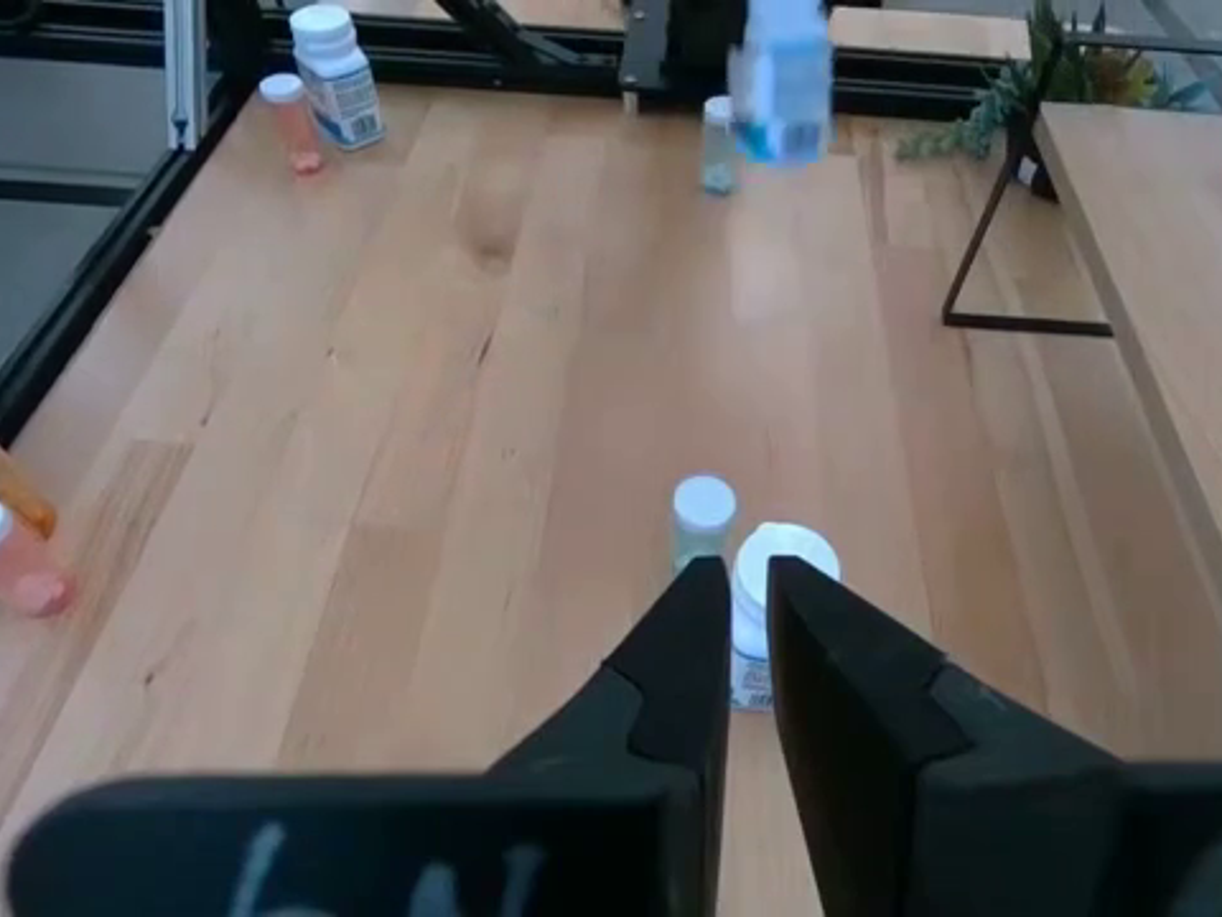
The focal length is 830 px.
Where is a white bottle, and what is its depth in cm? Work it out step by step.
Position in the image: (332, 62)
Edge pixels: (306, 85), (369, 64)
Size in the image = sqrt((369 - 306)^2 + (85 - 64)^2) = 66 px
Actual size ≈ 4.7 cm
Depth = focal length * actual size / size in the image = 830 * 4.7 / 66 = 59.1 cm
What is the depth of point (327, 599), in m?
0.381
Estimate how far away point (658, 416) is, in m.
0.459
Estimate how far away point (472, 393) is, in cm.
46.4
